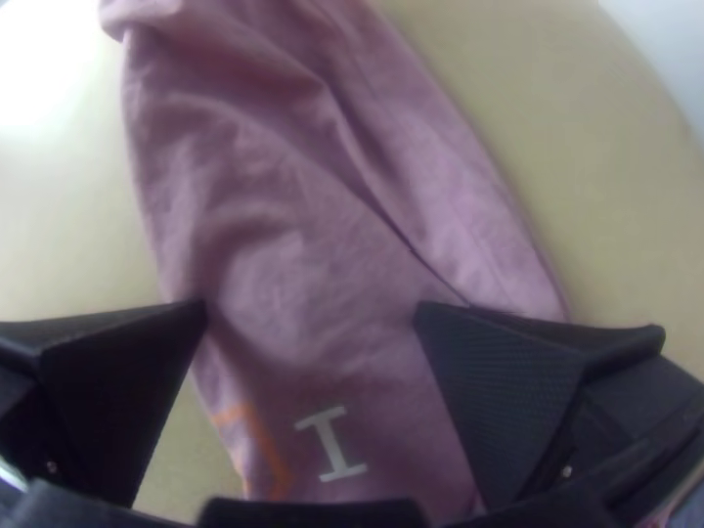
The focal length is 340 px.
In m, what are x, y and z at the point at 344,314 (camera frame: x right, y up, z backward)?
(-0.002, -0.016, -0.107)

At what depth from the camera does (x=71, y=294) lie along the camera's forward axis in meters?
0.118

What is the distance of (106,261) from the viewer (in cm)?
12.2

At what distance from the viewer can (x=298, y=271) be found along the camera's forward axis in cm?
10.7

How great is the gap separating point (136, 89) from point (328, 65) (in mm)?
81

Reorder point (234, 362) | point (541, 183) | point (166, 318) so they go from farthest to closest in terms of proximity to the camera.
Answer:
point (541, 183)
point (234, 362)
point (166, 318)

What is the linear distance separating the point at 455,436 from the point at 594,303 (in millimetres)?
90

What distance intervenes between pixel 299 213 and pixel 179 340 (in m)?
0.056

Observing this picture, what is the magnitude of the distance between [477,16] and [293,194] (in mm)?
164

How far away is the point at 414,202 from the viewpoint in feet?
0.379

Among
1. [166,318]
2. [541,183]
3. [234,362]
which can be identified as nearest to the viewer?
[166,318]

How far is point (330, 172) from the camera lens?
0.371 ft

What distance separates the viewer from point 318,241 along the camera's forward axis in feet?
0.358

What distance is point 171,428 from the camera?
0.371 feet

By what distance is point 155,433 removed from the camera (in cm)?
7.1

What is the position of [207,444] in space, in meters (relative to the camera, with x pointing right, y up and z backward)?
(-0.055, -0.075, -0.113)

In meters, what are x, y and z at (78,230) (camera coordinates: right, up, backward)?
(-0.132, 0.012, -0.123)

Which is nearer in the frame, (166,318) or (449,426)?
(166,318)

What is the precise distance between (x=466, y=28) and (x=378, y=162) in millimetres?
117

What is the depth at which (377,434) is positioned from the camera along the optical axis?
106 millimetres

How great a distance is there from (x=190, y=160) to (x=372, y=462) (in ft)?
0.414
